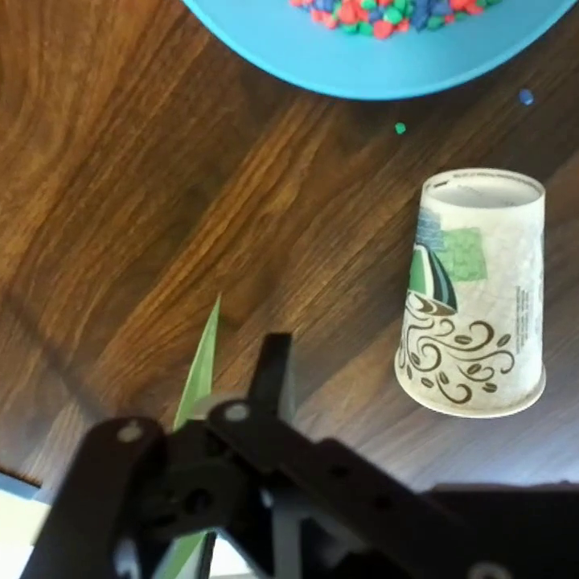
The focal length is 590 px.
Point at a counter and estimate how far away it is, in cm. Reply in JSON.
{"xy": [142, 186], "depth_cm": 33.6}
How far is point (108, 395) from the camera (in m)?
0.445
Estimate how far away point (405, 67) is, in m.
0.239
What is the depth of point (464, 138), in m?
0.314
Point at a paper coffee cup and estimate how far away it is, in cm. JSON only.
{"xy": [477, 293], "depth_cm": 29.1}
